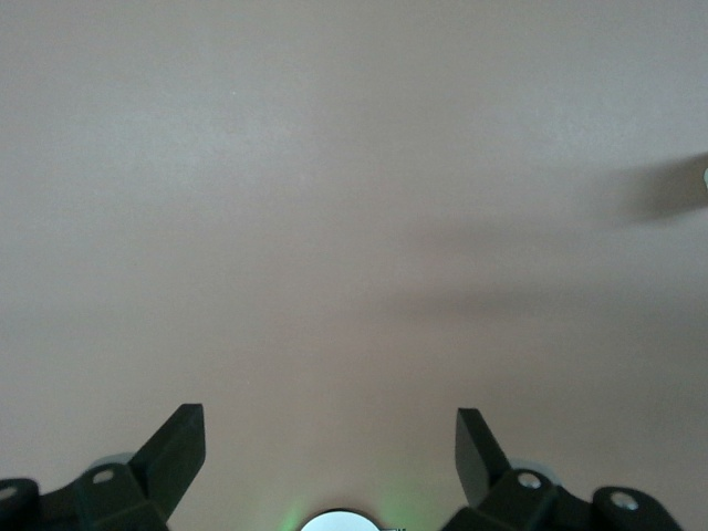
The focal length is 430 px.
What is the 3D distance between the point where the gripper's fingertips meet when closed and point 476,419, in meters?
0.057

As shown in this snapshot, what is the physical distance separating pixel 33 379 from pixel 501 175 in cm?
74.3

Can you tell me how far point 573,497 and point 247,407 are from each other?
0.604 meters

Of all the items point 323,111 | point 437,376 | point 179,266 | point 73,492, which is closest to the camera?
point 73,492

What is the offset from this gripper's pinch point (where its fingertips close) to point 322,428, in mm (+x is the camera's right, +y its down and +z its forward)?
(-44, 182, 495)

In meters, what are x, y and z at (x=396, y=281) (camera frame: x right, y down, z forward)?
(0.056, 0.016, 0.613)

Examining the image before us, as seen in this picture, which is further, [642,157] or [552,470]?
[552,470]

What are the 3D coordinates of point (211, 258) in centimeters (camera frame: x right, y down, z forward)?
(-20.5, -1.7, 60.2)

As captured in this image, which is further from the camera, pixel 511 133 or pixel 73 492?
pixel 511 133

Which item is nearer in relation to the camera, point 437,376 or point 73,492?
point 73,492

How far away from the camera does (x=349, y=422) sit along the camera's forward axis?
0.658m

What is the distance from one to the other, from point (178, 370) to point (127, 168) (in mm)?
295

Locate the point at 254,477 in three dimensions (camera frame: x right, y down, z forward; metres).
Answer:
(-0.162, 0.328, 0.675)

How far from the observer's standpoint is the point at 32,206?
582mm

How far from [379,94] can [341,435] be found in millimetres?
499

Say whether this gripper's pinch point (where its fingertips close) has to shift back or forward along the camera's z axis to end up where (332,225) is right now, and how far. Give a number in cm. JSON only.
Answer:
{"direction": "forward", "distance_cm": 43.1}

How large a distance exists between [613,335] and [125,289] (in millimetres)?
718

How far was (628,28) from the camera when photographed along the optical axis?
55.1cm

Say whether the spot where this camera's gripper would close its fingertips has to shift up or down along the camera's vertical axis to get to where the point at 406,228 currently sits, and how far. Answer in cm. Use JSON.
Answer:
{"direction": "up", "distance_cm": 12.0}

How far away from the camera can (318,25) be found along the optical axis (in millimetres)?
543

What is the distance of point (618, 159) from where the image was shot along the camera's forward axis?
1.919ft

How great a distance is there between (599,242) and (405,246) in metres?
0.277

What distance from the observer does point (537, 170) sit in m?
0.586

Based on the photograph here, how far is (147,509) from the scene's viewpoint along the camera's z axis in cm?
8.6

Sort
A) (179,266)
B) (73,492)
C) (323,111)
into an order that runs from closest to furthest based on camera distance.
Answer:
(73,492), (323,111), (179,266)

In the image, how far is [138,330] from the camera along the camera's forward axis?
0.621m

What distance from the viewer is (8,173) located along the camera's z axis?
1.879ft
